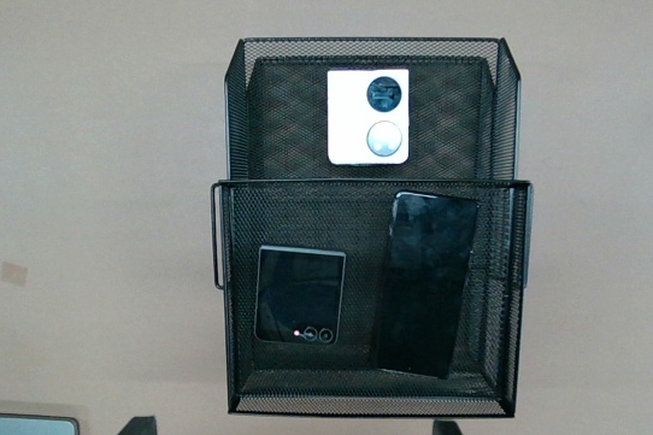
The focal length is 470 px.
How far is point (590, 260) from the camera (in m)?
0.524
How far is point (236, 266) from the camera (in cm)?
41.3
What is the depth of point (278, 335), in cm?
40.0
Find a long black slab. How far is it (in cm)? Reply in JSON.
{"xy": [425, 284], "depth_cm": 40.5}
